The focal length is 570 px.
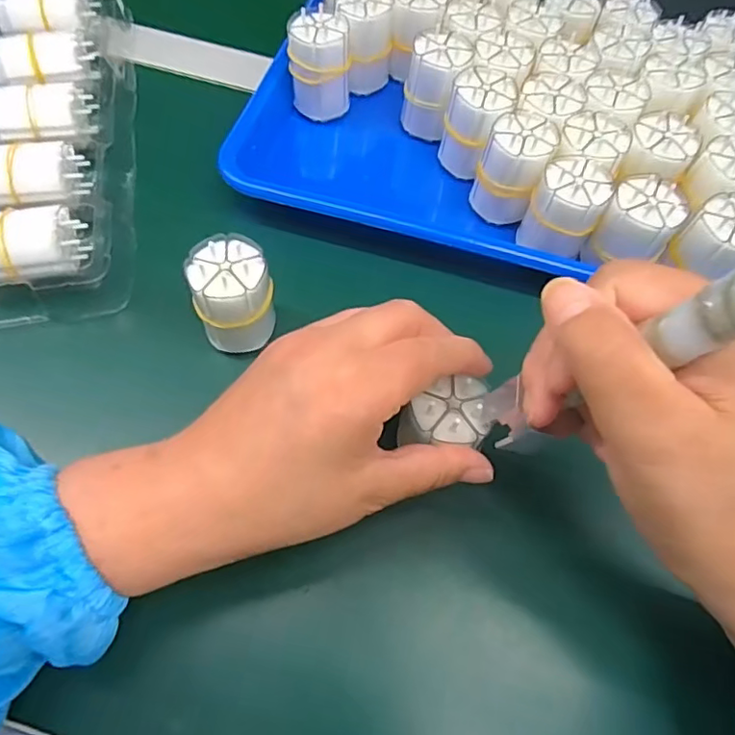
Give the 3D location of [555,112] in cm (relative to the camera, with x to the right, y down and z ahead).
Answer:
(11.2, -15.1, 33.7)

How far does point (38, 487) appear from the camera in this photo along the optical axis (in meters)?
0.213

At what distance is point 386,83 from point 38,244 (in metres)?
0.267

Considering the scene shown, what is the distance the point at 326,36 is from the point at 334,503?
0.295 m

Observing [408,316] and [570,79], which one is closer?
[408,316]

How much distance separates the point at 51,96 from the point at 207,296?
0.198 m

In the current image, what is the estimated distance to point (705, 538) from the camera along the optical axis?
171 mm

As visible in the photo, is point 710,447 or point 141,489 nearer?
point 710,447

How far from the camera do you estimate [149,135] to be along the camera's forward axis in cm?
40.2

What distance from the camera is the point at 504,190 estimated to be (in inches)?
13.51

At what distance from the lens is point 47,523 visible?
200mm

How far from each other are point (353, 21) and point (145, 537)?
33.3 centimetres

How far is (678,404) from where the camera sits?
0.532 feet

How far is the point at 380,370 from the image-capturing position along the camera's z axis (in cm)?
20.7

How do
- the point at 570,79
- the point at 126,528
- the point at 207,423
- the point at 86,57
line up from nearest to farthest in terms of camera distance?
the point at 126,528, the point at 207,423, the point at 570,79, the point at 86,57

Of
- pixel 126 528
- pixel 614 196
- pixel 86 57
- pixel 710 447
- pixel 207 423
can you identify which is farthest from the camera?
pixel 86 57

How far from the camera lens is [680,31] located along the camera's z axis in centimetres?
37.8

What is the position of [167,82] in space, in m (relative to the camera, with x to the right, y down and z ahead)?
(-0.155, -0.221, 0.440)

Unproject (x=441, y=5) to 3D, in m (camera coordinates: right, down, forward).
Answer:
(0.049, -0.243, 0.381)

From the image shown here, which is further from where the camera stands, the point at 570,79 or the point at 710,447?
the point at 570,79

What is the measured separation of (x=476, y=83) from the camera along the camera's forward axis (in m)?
0.344

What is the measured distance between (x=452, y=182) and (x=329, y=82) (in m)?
0.105

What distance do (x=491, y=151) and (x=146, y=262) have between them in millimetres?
218
